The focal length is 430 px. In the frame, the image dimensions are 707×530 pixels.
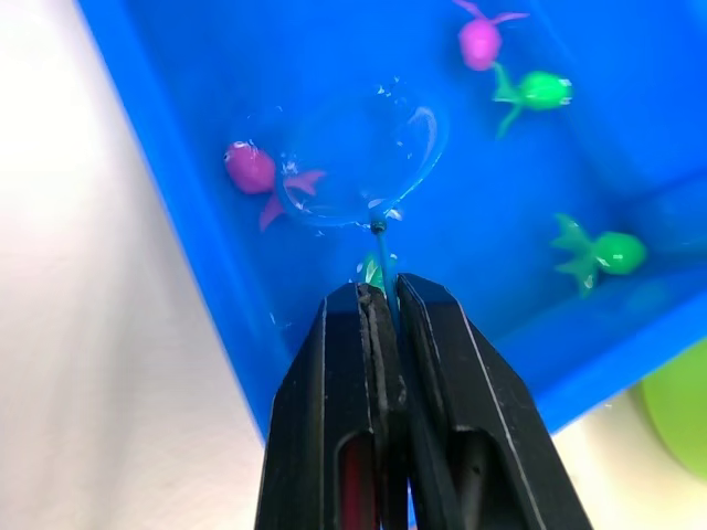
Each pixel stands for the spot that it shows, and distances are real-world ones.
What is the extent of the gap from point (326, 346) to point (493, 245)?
0.126 meters

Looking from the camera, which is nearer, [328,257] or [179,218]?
[179,218]

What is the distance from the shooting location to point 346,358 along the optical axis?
0.065m

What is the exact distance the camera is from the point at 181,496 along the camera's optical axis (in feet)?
0.506

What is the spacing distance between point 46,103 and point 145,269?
0.083m

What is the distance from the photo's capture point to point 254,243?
0.561 ft

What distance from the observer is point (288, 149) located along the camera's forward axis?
0.567ft

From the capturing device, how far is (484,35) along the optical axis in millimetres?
181

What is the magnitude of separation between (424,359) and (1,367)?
0.167m

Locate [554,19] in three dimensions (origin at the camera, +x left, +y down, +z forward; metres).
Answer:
(-0.090, -0.109, 0.191)

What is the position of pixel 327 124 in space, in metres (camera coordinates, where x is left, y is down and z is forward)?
(0.011, -0.056, 0.176)

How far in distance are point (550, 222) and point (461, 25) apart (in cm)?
9.7

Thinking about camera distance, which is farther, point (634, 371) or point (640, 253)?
point (640, 253)

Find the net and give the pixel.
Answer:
[354, 166]

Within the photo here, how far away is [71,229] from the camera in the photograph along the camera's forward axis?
0.555 feet

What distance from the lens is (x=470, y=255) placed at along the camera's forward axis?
0.175 m

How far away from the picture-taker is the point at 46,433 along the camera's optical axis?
153 mm

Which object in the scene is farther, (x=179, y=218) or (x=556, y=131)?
(x=556, y=131)
